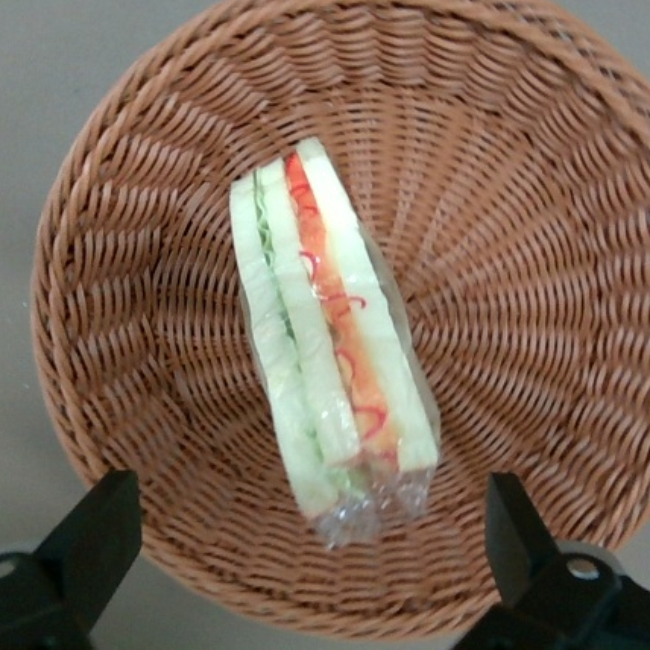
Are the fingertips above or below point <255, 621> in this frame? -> above
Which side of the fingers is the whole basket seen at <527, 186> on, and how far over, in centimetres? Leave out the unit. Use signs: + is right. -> 9.1
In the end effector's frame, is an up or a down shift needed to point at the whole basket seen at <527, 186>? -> up
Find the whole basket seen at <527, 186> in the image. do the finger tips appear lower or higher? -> lower
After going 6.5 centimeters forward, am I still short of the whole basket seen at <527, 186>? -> yep
